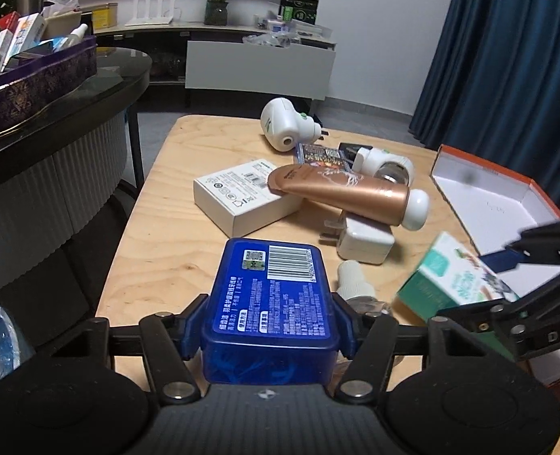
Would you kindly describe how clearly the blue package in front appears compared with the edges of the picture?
The blue package looks fairly sharp and evenly lit, while parts near the edges, such as the dark fingertips on the right, look softer.
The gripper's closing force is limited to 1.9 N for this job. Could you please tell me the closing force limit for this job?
The closing force limit for this job is 1.9 N.
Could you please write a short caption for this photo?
A gripper reaches toward a blue package on a wooden table scattered with assorted small items.
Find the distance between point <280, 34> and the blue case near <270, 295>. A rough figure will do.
about 1286 millimeters
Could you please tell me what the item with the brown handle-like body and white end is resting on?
It is resting on top of other items in the pile on the wooden table.
